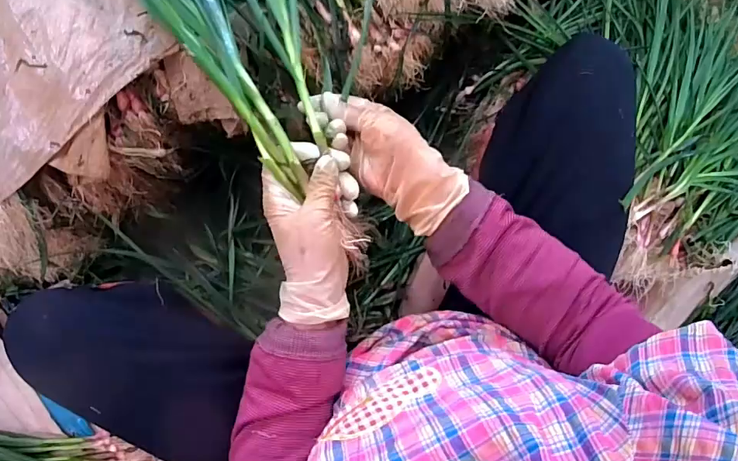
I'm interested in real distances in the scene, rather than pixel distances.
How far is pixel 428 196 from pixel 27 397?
0.654 metres

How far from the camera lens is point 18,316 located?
318 millimetres

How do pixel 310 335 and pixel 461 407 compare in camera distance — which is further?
pixel 310 335

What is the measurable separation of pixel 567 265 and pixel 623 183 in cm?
14.6

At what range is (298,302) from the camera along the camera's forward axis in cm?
39.3

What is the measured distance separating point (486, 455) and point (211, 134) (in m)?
0.469

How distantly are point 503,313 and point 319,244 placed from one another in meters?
0.184

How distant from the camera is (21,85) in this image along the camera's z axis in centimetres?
41.2

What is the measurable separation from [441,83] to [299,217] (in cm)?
40.6

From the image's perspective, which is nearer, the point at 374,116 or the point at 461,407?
the point at 461,407

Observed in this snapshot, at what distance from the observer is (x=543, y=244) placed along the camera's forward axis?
16.40 inches

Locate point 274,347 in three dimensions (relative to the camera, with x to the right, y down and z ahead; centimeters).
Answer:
(-7.5, 9.9, 38.8)

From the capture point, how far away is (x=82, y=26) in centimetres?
40.4

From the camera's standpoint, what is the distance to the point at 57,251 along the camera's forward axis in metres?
0.530

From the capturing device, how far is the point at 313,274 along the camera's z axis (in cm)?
38.7

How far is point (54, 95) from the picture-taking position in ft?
1.362

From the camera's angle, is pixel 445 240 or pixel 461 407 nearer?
pixel 461 407

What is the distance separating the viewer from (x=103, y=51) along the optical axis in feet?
1.361

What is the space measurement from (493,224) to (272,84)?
31.4cm

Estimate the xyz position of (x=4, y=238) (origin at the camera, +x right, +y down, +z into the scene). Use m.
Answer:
(-0.408, 0.023, 0.427)

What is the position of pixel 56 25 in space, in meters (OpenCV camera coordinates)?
(-0.329, -0.215, 0.393)
